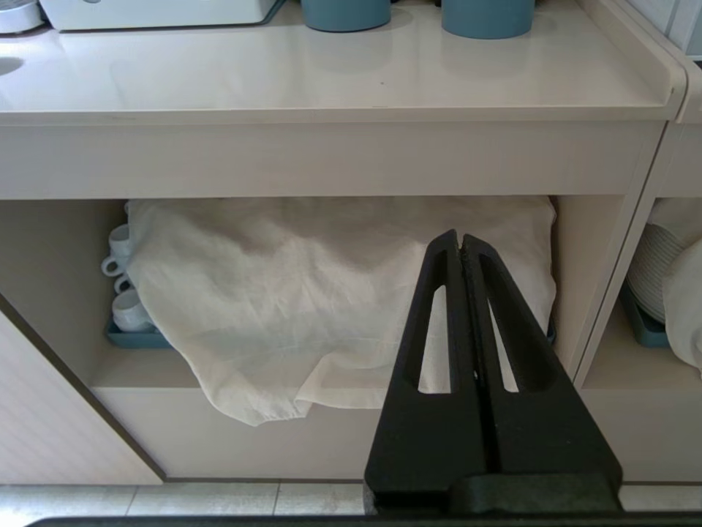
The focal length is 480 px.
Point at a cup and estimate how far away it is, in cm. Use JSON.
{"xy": [130, 315], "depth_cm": 83.3}
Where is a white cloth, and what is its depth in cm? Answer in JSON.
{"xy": [276, 277], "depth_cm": 76.5}
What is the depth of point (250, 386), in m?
0.802
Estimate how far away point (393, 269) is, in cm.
74.2
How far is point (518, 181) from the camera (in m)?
0.514
